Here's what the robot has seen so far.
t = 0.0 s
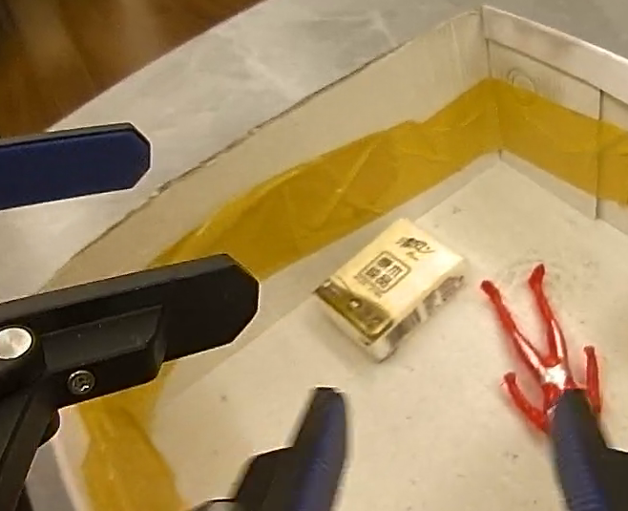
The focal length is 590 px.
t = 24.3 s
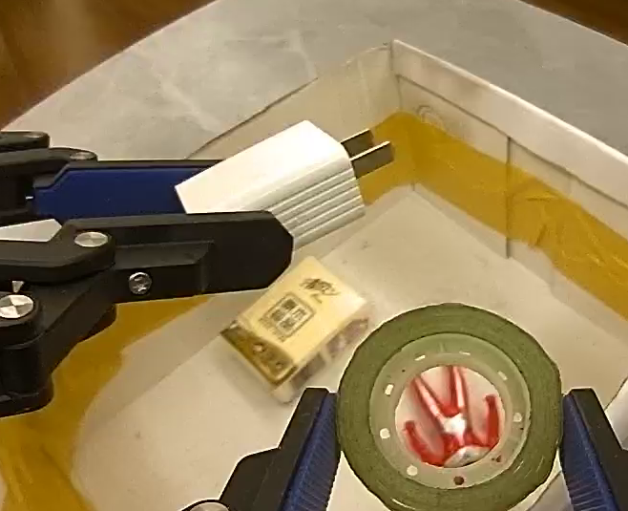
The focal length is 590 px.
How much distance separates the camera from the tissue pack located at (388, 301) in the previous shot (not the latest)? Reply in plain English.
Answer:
Somewhere near 32 cm.
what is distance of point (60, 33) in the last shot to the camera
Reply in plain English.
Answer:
Roughly 211 cm.
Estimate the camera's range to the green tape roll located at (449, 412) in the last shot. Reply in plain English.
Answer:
12 cm or so.
